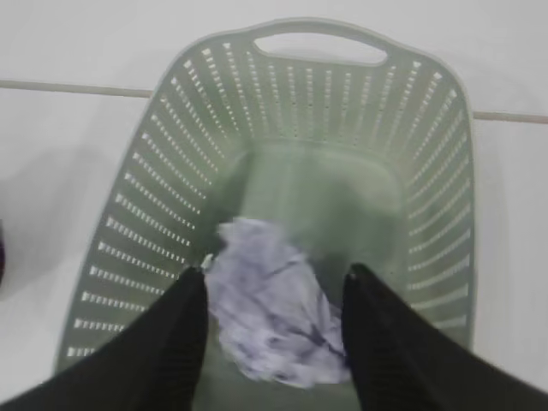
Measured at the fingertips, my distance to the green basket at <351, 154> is 0.169 metres.
